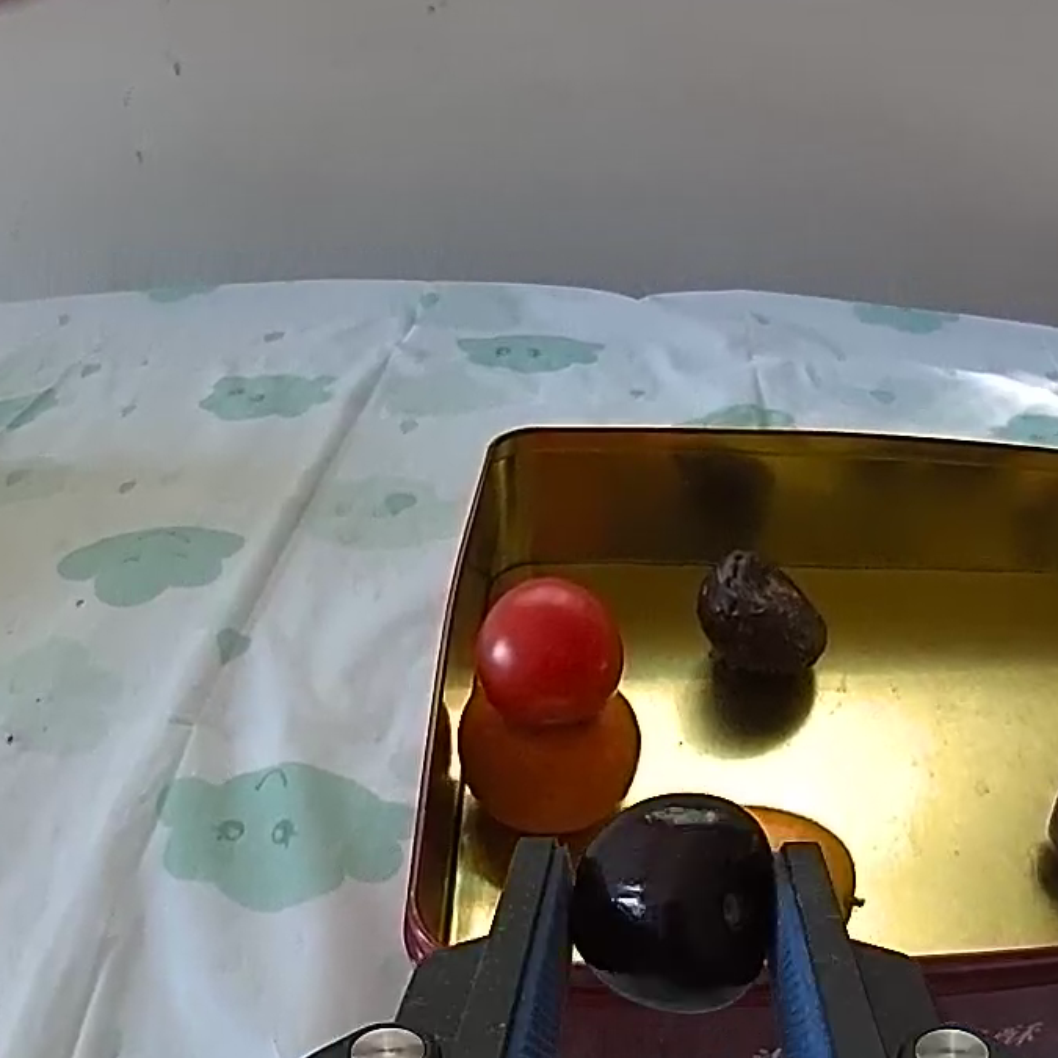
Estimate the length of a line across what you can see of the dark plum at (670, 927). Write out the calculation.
Actual size ≈ 2.7 cm
Opposite edges: (664, 1010), (681, 793)
Apparent size = √((681 - 664)² + (1010 - 793)²) = 218 px
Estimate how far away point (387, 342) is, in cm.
43.9
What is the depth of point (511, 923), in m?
0.101
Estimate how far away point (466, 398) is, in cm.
39.7
